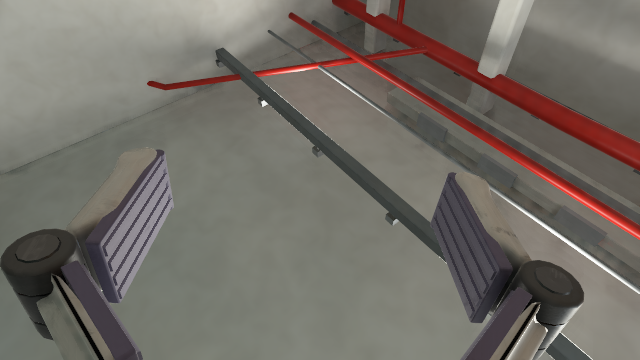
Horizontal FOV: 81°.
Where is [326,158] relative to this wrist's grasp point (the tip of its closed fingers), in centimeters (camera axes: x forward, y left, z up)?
(534.7, -9.9, 31.5)

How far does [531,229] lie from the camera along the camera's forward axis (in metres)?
4.587

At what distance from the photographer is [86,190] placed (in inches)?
205.75

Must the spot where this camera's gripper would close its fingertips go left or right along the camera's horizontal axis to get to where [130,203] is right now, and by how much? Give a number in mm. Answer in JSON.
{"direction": "left", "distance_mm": 48}

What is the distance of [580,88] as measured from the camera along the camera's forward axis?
551.9cm

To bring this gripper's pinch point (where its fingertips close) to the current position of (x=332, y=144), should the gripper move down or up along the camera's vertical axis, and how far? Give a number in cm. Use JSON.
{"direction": "up", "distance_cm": 45.5}

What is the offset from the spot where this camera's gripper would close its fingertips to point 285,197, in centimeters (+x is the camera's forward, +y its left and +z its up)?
(489.7, 45.5, -23.1)

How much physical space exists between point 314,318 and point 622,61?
511.0cm

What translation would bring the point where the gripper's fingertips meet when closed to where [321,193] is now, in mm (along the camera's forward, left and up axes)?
(4923, -25, -178)

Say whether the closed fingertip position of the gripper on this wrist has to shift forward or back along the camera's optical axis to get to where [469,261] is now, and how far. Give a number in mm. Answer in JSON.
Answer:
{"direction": "back", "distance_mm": 25}

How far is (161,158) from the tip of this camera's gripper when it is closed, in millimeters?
50

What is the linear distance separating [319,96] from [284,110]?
1.340 m

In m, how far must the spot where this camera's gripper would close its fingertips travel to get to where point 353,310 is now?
4.121

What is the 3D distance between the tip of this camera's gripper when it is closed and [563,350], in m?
3.863

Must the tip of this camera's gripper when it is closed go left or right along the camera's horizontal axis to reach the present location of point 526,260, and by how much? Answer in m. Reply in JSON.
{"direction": "right", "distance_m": 0.059}

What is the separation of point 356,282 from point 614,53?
14.853 ft

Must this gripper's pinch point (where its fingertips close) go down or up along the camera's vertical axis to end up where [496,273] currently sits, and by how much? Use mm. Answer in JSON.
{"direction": "down", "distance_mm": 21}

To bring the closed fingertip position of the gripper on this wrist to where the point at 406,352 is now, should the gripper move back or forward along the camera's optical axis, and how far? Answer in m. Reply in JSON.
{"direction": "forward", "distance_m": 3.575}

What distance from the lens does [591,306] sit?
12.960ft

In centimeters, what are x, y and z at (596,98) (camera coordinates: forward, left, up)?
(541.0, -396.3, 116.8)
